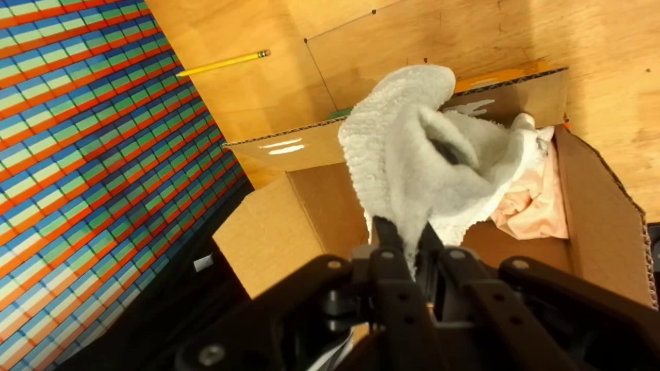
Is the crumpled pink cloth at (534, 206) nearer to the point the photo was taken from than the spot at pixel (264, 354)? No.
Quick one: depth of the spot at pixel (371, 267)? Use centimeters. 12.0 cm.
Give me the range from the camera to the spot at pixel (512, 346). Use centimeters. 7.9 cm.
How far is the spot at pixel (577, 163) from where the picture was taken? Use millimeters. 305 mm.
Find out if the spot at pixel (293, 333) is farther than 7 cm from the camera Yes.
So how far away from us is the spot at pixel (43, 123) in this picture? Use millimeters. 637 mm.
